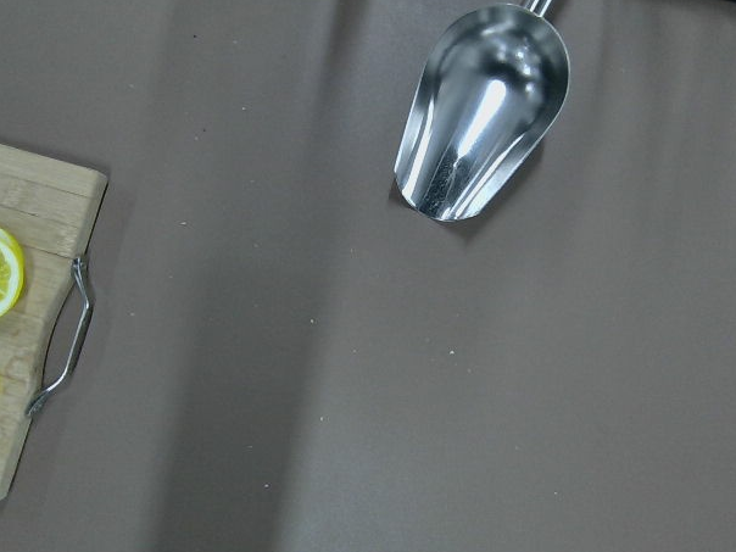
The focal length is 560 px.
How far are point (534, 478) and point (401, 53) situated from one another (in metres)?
0.33

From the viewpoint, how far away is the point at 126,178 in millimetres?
416

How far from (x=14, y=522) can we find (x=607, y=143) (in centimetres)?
50.5

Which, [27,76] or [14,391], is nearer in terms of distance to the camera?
[14,391]

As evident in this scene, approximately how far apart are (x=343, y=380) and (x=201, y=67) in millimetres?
256

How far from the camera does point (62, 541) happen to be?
39.4cm

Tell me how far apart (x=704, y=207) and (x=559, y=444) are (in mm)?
203

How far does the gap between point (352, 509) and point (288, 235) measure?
200 mm

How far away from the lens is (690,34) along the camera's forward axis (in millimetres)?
423

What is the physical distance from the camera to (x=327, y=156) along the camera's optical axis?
417mm

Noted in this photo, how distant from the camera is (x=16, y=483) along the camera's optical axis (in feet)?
1.30

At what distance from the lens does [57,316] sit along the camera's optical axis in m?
0.41

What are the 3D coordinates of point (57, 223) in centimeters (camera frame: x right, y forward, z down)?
(-21.8, 39.6, -3.7)

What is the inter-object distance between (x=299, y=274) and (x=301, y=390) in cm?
8.3

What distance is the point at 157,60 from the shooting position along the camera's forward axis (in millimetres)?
424

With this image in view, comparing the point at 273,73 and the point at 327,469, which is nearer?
the point at 327,469

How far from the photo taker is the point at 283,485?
39.6 cm

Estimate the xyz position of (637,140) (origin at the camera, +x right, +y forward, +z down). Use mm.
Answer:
(200, 416, -100)

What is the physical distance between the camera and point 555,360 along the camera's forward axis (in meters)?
0.40

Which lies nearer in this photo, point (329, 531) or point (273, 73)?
point (329, 531)

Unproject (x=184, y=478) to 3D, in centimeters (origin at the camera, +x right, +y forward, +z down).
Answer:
(-12.9, 39.7, 14.2)
